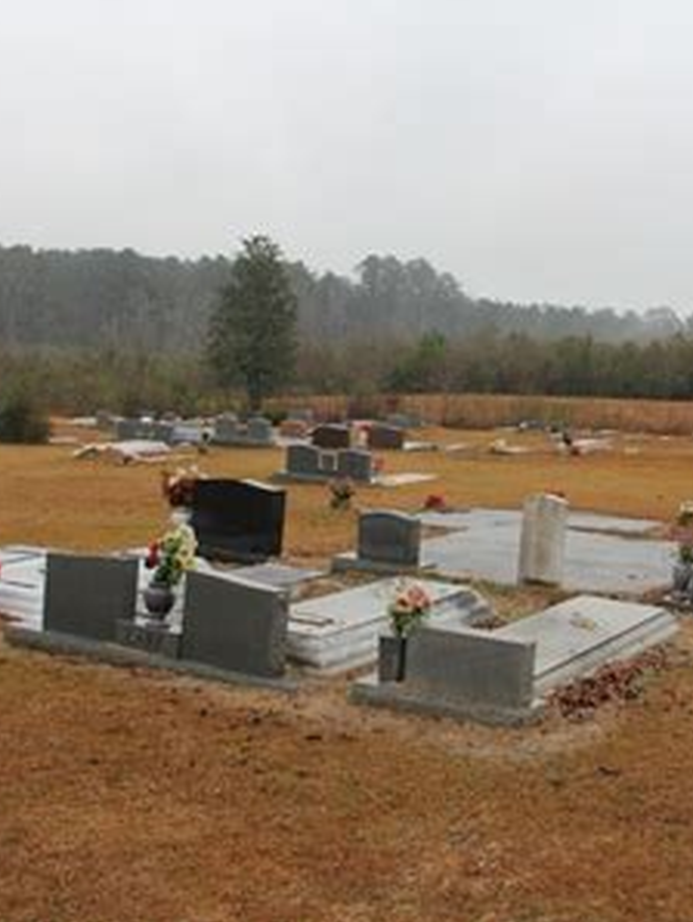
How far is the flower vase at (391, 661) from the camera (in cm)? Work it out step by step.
Edge pixels: (392, 634), (390, 682)
Actual size ≈ 33.0 cm
Size in pixels = √((392 - 390)² + (682 - 634)²) = 48 px
Focal length ≈ 1200 px
Depth = focal length × actual size / size in pixels = 1200 × 33.0 / 48 = 825.0 cm
